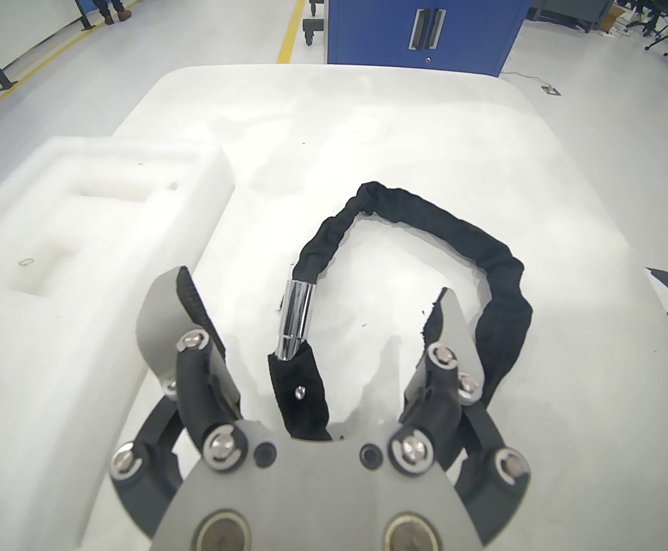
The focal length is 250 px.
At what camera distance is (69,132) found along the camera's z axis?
1.40 meters

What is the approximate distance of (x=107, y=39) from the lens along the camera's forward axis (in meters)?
2.25

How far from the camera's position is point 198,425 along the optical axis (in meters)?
0.07

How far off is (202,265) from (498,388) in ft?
0.80

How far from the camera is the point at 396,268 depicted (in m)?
0.21

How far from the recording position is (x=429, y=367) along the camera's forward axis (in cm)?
8.3

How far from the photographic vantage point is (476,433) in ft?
0.23

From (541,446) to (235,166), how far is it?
1.176 feet

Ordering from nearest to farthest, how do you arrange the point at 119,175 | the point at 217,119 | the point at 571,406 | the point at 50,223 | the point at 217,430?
the point at 217,430 < the point at 571,406 < the point at 50,223 < the point at 119,175 < the point at 217,119

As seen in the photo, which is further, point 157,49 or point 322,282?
point 157,49

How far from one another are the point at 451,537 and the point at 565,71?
132.45 inches

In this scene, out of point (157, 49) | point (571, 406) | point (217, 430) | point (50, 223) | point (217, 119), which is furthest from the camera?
point (157, 49)

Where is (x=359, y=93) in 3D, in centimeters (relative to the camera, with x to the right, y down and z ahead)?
(6.0, -27.9, 36.3)

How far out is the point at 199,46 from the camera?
1.98m

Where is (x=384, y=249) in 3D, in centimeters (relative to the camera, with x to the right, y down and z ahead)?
(5.8, -2.7, 22.2)

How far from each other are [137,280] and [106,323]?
0.105 feet

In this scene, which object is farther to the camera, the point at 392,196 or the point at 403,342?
the point at 392,196

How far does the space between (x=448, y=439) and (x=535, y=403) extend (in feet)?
0.47

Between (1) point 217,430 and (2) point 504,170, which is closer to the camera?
(1) point 217,430

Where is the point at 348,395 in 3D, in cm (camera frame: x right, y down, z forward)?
(1.9, 7.6, 16.3)

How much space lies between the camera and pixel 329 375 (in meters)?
0.17

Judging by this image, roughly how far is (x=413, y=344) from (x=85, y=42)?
13.760 ft

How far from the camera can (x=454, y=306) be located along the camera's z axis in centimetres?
10.7
